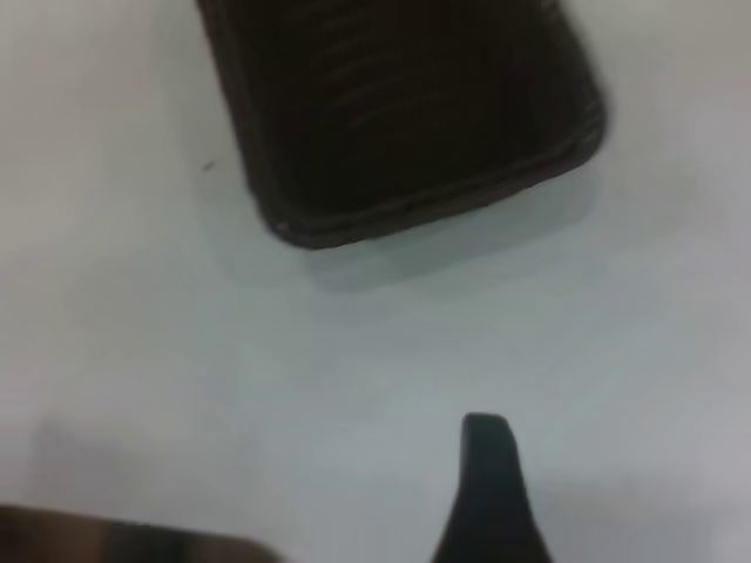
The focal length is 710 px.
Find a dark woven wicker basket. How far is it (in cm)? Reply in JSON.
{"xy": [410, 117], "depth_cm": 46.9}
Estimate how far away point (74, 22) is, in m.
0.54
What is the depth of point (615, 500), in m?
0.40
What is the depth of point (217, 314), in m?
0.46
